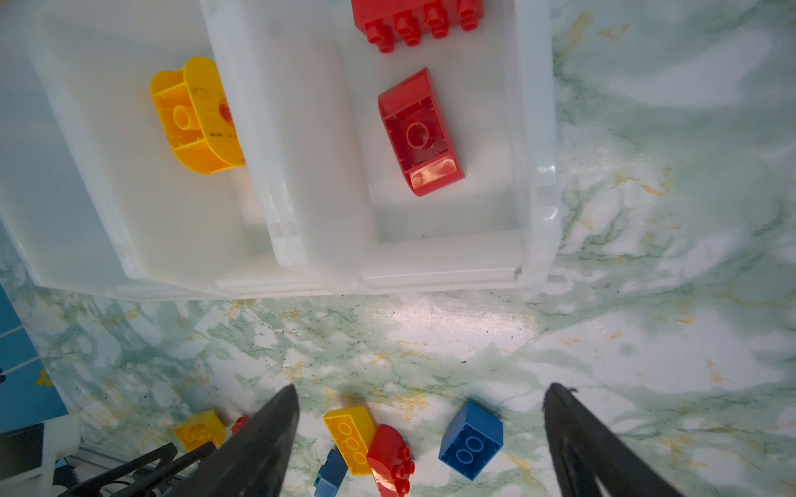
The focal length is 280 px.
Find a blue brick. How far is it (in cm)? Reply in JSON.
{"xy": [471, 446], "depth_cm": 21.6}
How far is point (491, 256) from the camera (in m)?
0.152
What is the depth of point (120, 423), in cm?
41.0
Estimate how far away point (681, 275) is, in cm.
16.4
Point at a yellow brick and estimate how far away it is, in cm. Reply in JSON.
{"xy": [349, 423], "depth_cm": 24.7}
